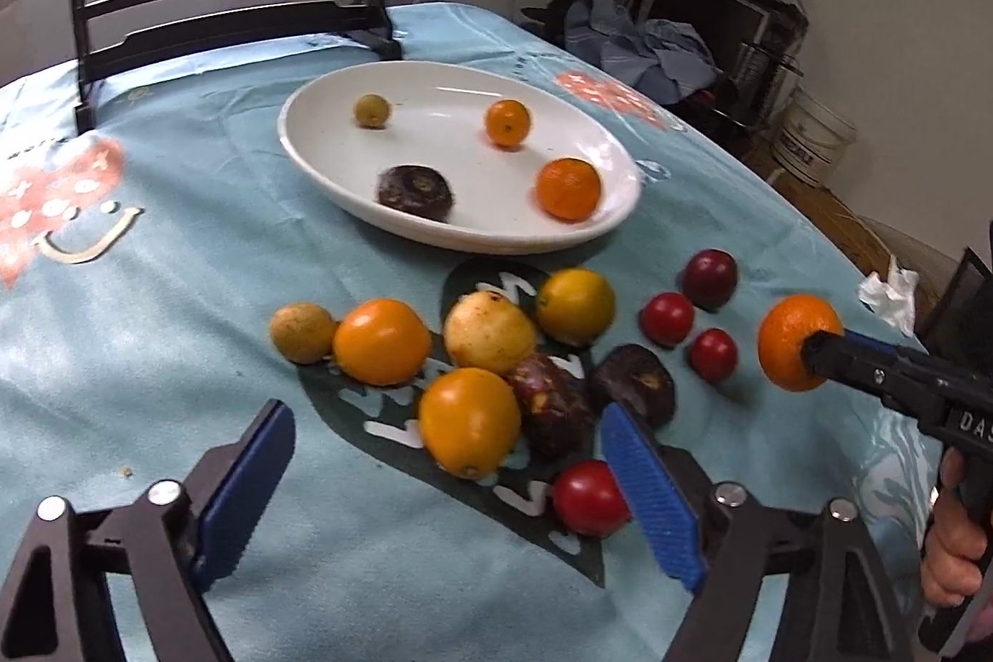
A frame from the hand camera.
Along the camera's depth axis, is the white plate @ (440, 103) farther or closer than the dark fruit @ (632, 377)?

Farther.

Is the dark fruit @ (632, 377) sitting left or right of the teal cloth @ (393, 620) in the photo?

Right.

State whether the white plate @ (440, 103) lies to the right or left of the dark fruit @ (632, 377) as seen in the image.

Left.

